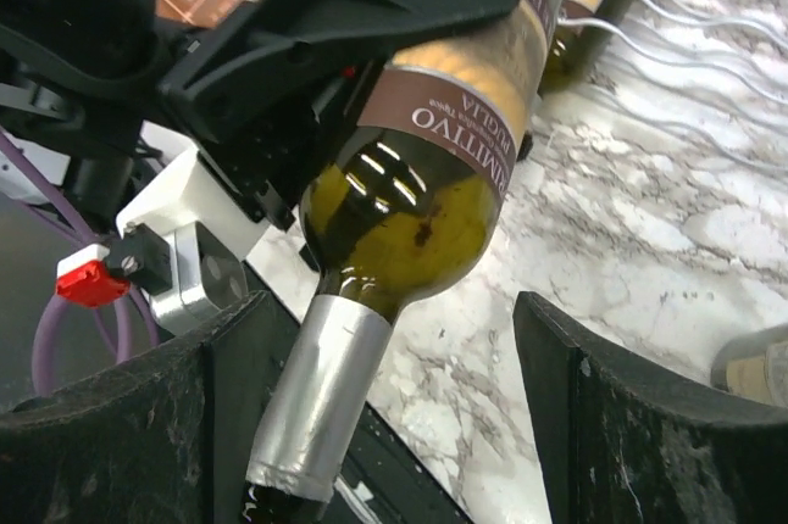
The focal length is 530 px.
What is the forward (approach-axis) distance from the jaw tips to the wine bottle at <403, 198>?
=> ~0.036 meters
